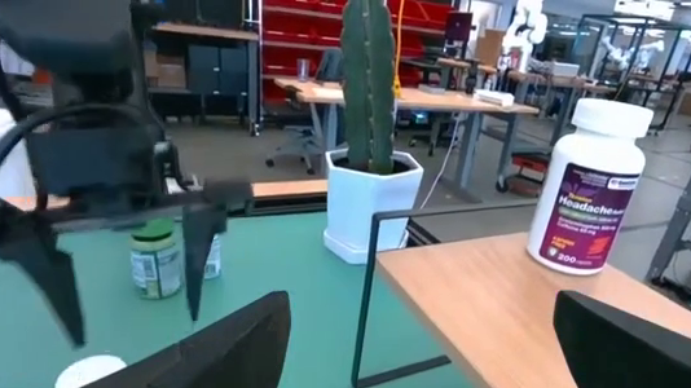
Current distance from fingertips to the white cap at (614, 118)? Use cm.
25.4 centimeters
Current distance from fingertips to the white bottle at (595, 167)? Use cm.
24.4 centimeters
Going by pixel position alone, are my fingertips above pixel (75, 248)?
no
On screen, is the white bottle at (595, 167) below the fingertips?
no
